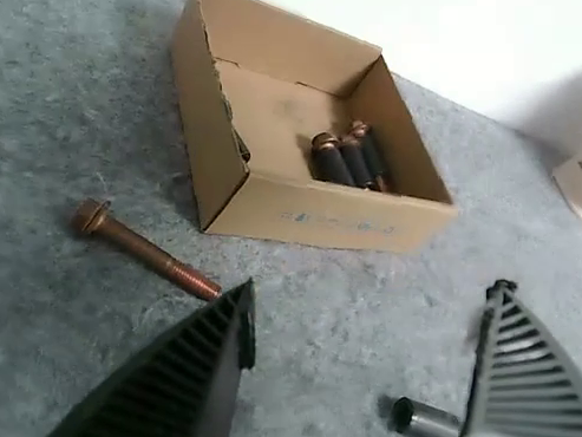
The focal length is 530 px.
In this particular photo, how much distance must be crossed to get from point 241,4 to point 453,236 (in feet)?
0.742

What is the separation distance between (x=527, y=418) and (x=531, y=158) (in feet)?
1.825

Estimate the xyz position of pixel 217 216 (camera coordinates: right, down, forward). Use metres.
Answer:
(-0.037, -0.001, 0.265)

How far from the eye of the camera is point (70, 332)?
0.213 meters

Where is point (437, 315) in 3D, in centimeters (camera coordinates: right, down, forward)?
(9.4, 6.2, 34.2)

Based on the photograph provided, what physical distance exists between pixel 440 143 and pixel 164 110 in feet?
0.883

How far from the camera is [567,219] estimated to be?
0.540 metres

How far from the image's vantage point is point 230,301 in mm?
118

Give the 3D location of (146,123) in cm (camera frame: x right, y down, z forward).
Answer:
(-8.1, -5.3, 29.9)

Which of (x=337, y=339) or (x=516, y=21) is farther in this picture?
(x=516, y=21)

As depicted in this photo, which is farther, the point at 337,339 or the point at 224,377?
the point at 337,339

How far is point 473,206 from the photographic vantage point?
1.476 feet

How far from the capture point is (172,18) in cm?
36.8

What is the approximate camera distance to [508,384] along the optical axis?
90 mm

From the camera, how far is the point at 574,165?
0.574 meters

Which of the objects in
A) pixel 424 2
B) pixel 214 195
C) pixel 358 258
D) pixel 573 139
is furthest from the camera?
pixel 573 139

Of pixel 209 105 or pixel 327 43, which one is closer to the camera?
pixel 209 105

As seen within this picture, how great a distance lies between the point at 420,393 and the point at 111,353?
170mm

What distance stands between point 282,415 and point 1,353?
0.120 metres

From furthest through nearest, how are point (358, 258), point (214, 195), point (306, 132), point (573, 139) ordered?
point (573, 139) → point (306, 132) → point (358, 258) → point (214, 195)

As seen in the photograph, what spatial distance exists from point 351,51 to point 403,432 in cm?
26.0

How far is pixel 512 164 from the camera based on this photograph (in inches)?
21.39

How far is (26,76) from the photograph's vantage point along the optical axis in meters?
0.272
